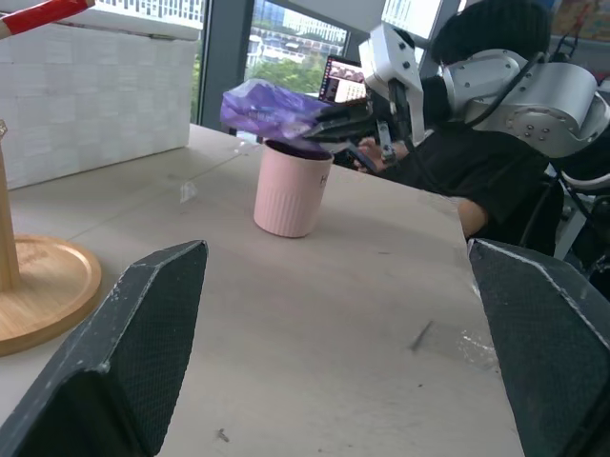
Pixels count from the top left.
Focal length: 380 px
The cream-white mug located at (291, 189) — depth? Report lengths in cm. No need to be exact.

40

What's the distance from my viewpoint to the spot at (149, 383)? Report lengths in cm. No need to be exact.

7

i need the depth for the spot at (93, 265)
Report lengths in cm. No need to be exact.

30

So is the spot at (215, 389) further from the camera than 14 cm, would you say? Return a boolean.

True

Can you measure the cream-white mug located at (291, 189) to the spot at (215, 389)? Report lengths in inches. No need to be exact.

9

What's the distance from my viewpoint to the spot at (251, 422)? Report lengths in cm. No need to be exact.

22

